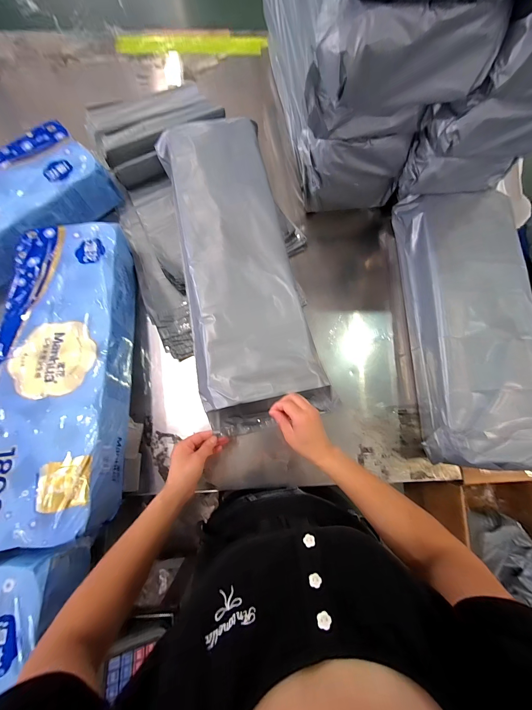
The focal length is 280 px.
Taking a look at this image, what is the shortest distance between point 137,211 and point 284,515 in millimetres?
769

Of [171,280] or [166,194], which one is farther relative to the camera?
[166,194]

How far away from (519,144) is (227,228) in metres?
0.593

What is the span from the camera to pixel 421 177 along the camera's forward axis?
574mm

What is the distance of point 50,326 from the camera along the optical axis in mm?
506

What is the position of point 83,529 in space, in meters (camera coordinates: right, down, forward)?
(-0.257, 0.246, 0.389)

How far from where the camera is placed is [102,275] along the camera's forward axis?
1.806ft

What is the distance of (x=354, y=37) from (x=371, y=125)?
0.650ft

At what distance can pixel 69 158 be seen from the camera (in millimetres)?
636

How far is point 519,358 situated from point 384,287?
341 mm

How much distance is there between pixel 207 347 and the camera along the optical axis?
52.2cm

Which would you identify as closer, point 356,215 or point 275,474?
point 275,474

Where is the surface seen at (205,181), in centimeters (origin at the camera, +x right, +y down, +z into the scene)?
(-13.4, -38.4, 61.1)

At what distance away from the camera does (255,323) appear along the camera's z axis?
0.530 meters

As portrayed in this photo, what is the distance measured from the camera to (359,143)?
53.1cm

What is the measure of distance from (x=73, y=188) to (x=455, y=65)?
2.437 feet

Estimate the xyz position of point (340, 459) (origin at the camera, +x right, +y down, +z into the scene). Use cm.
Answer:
(11.7, 16.3, 43.3)

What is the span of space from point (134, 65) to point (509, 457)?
4.740 feet

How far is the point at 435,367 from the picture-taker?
22.02 inches

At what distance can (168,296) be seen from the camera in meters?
0.654

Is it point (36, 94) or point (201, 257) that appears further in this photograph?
point (36, 94)

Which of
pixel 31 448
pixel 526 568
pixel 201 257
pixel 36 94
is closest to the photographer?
pixel 31 448

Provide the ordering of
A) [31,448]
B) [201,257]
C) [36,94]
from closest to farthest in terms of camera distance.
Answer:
[31,448]
[201,257]
[36,94]
